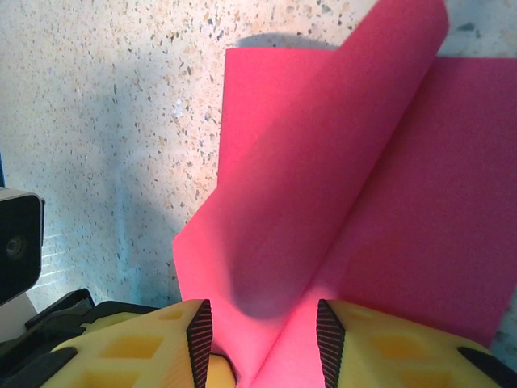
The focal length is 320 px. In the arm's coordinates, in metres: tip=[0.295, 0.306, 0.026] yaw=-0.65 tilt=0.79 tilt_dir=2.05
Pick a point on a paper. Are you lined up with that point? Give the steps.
Paper: pixel (284, 238)
Where the gripper would land, going straight down: (282, 304)
Offset right in the picture ≈ 0.002 m
Offset up in the picture ≈ 0.022 m
Picture right, in the arm's axes = (cos(yaw), sin(yaw)) = (cos(-0.65), sin(-0.65)) = (0.796, -0.605)
Picture up, in the arm's axes = (-sin(yaw), cos(yaw)) = (0.605, 0.796)
Move = offset right × picture right + offset up × picture up = 0.002 × (0.796, -0.605) + 0.022 × (0.605, 0.796) = (0.015, 0.016) m
Goal = tip + move = (0.295, 0.306) + (0.015, 0.016) = (0.310, 0.322) m
Length of the move = √(0.015² + 0.016²) = 0.022 m
Lined up (within 0.02 m)? 0.022 ≥ 0.02, so no
